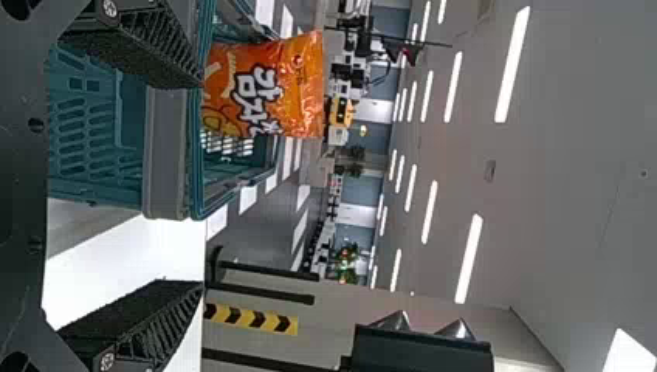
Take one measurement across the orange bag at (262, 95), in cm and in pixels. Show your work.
Real span: about 12.5 cm
Opposite edges: (262, 44), (262, 132)
Span in the image = 132 - 44 = 88 px
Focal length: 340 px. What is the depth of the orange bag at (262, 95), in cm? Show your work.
Depth = focal length * real span / span in the image = 340 * 12.5 / 88 = 48.3 cm
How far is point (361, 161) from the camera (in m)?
11.06
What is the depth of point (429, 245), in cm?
619.7
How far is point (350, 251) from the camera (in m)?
10.61
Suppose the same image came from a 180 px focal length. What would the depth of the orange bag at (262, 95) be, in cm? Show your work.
Depth = focal length * real span / span in the image = 180 * 12.5 / 88 = 25.6 cm
